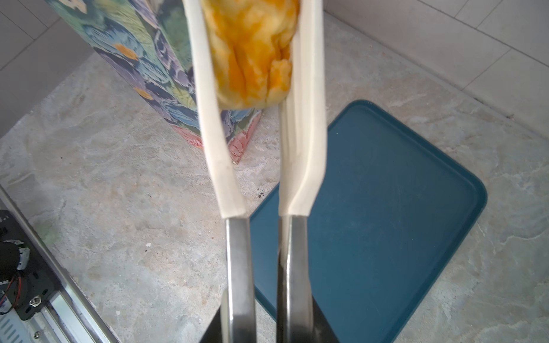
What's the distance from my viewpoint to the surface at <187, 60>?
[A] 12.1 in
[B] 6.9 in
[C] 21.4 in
[B] 6.9 in
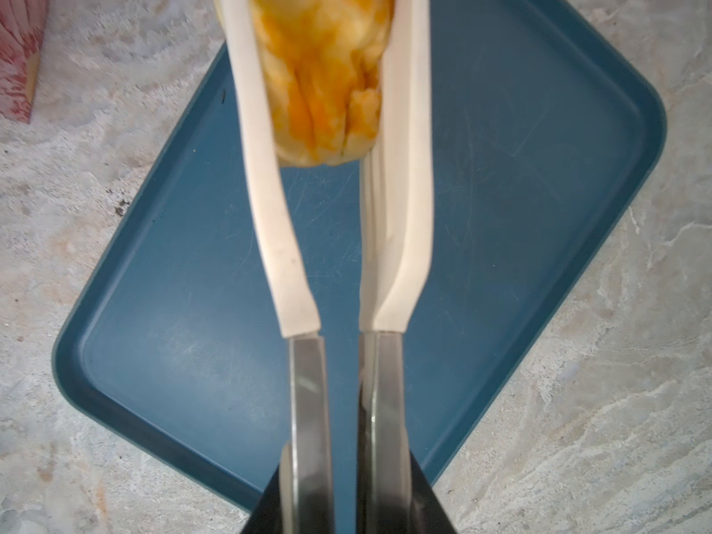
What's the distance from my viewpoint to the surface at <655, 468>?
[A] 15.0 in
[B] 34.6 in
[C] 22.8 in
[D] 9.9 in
[D] 9.9 in
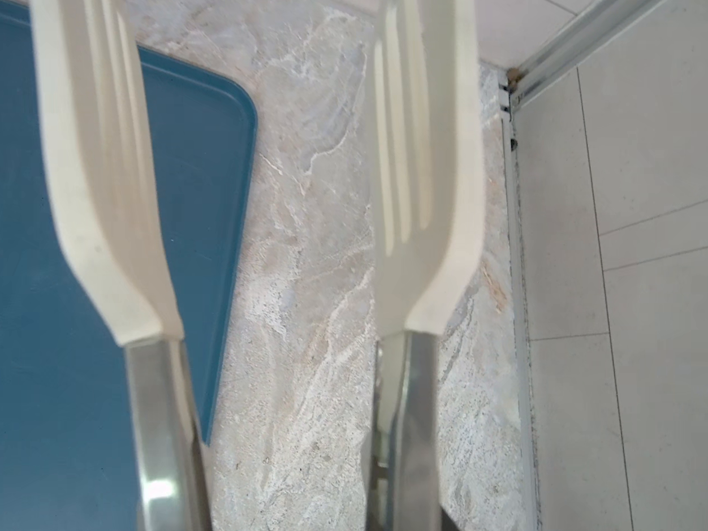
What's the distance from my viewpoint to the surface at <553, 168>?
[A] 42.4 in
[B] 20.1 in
[B] 20.1 in
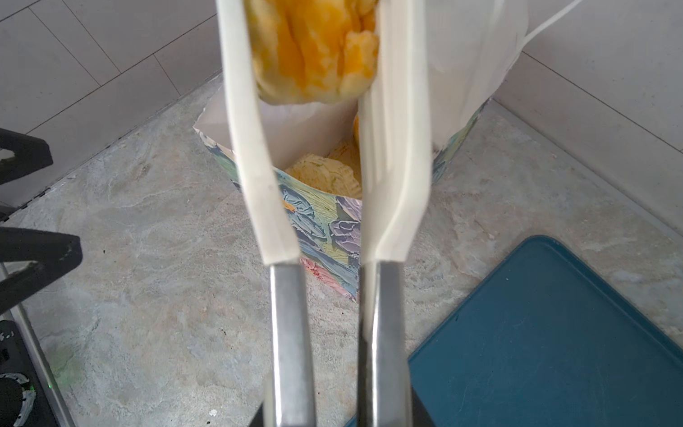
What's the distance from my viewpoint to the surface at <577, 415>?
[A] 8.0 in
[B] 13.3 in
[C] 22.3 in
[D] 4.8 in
[B] 13.3 in
